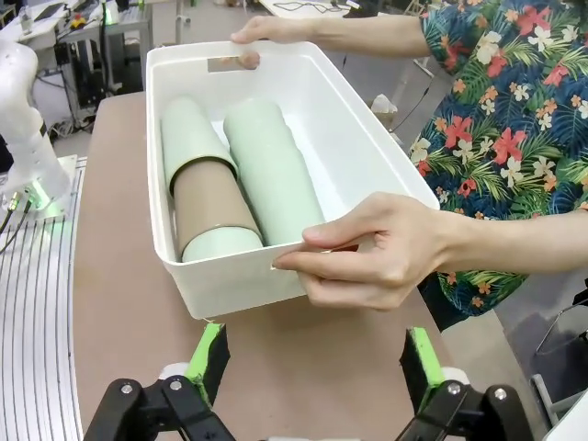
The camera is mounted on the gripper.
closest between the spot at (25, 161) and the spot at (475, 245) - the spot at (475, 245)
excess range of the spot at (17, 144) relative to the spot at (532, 166) - 14.6 cm
measured distance the spot at (532, 166) to the spot at (17, 144) - 102.5 cm
closest between the spot at (314, 330) and the spot at (129, 203) - the spot at (314, 330)
measured depth of the spot at (412, 48) - 53.8 cm
